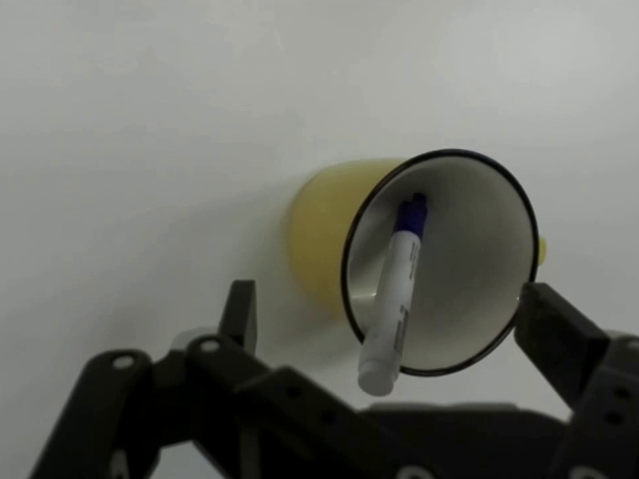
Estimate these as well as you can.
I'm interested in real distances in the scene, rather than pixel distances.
The point at (486,91) lies at a distance from the point at (442,166) of about 10.6 cm.
The point at (115,380) has a depth from the camera of 10.0 cm.
Measured in 3D, the distance from the point at (111,248) to the point at (574,365) is 19.2 cm.
The camera is separated from the point at (486,91) by 29.1 cm.
The point at (293,153) lies at roughly 25.2 cm from the camera.
Relative to the point at (574,365), the point at (442,166) is further back by 8.1 cm.
